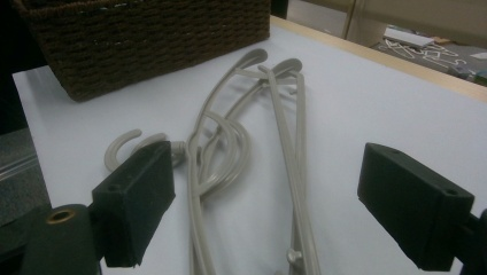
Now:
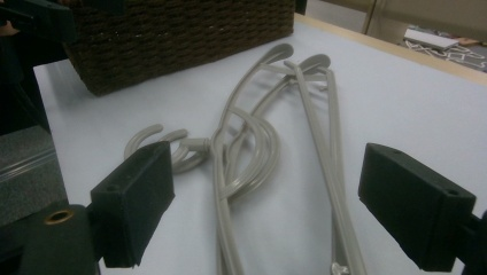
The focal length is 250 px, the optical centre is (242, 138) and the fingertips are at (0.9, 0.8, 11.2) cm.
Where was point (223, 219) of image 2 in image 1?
[195, 216]
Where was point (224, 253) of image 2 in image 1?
[196, 248]
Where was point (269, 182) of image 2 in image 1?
[240, 180]
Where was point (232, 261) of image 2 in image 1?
[202, 256]
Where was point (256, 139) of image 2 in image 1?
[228, 141]
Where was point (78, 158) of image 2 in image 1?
[60, 163]
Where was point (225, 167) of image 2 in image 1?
[199, 168]
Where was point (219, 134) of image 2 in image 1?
[194, 137]
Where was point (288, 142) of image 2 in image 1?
[260, 143]
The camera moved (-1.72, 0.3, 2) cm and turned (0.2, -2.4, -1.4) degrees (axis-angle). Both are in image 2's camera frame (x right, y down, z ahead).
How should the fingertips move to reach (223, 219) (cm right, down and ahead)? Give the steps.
Same point in image 1: (195, 216)
Lens distortion: small
With the camera's turn undone = (195, 216) rotated by (-0.2, 2.4, 1.4) degrees = (204, 215)
Disparity in x = 204 - 223 = -19 px
Pixels from centre = 204 - 242 = -38 px
Depth = (focal length * move right - pixels from centre * move ahead) / disparity = (250 * (-1.72) - (-38) * 2) / (-19) = (-430 - (-76)) / (-19) = -354 / (-19) = 18.6 cm
Right of the camera = (x - centre x) * depth / focal length = (223 - 242) * 18.6 / 250 = -1.4 cm
Down from the camera = (y - centre y) * depth / focal length = (219 - 138) * 18.6 / 250 = 6.0 cm
From the fingertips = (right, down, depth) - fingertips = (-1.4, 6.0, 18.6) - (0.9, 0.8, 11.2) = (-2.3, 5.2, 7.4) cm
If I closed now, would that point be between the fingertips? no
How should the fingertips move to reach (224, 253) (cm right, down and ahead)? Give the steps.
Same point in image 1: (196, 248)
Lens distortion: small
With the camera's turn undone = (196, 248) rotated by (-0.2, 2.4, 1.4) degrees = (204, 247)
Disparity in x = 204 - 224 = -20 px
Pixels from centre = 204 - 242 = -38 px
Depth = (focal length * move right - pixels from centre * move ahead) / disparity = (250 * (-1.72) - (-38) * 2) / (-20) = (-430 - (-76)) / (-20) = -354 / (-20) = 17.7 cm
Right of the camera = (x - centre x) * depth / focal length = (224 - 242) * 17.7 / 250 = -1.3 cm
Down from the camera = (y - centre y) * depth / focal length = (253 - 138) * 17.7 / 250 = 8.1 cm
From the fingertips = (right, down, depth) - fingertips = (-1.3, 8.1, 17.7) - (0.9, 0.8, 11.2) = (-2.2, 7.3, 6.5) cm
If I closed now, would that point be between the fingertips? no
